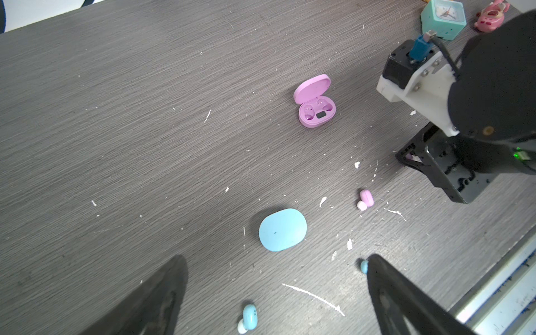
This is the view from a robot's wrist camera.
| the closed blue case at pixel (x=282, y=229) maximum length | 5.8 cm. |
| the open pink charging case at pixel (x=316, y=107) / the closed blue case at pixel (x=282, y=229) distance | 17.3 cm. |
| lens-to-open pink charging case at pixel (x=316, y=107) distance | 28.4 cm. |
